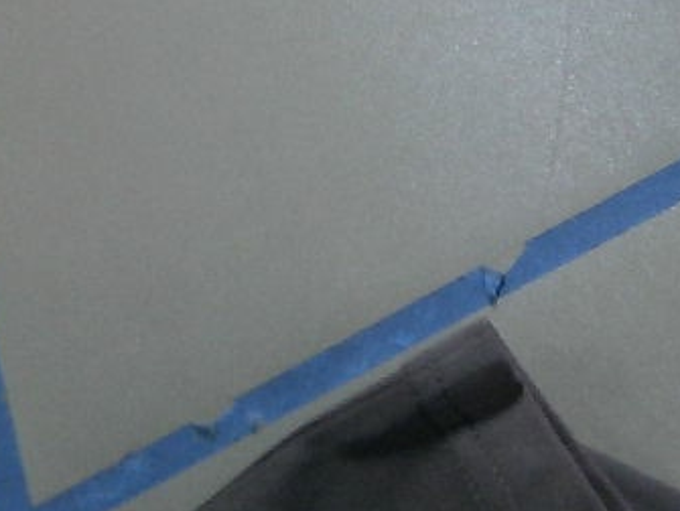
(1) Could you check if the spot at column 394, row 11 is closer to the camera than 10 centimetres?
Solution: no
